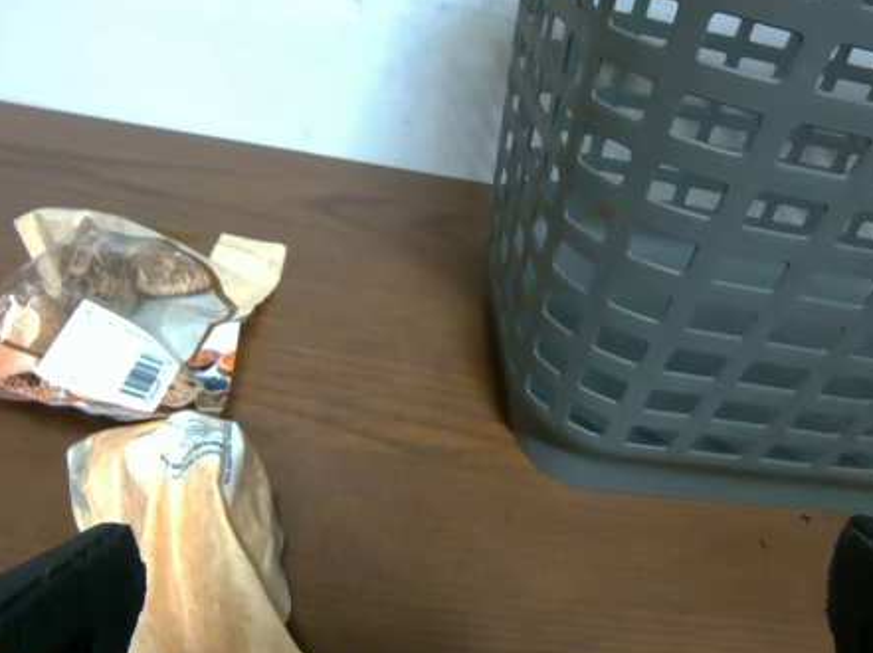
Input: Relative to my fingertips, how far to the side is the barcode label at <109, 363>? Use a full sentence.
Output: The lateral move that lines the hand up with the barcode label at <109, 363> is 14cm to the left.
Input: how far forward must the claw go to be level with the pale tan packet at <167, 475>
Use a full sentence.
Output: The approach-axis offset between the TCP and the pale tan packet at <167, 475> is 10cm.
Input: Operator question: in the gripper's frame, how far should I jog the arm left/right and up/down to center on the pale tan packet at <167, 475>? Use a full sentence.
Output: Aligning the claw with the pale tan packet at <167, 475> in the gripper's frame takes 9cm to the left and 7cm down.
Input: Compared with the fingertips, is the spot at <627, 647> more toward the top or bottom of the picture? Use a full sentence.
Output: The spot at <627, 647> is nearer the bottom of the picture than the fingertips.
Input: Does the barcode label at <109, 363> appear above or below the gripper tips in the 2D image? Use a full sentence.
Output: The barcode label at <109, 363> appears above the gripper tips in the 2D image.
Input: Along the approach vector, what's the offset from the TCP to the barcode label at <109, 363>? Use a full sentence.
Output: Measured along the approach axis, the fingertips are short of the barcode label at <109, 363> by 17cm.
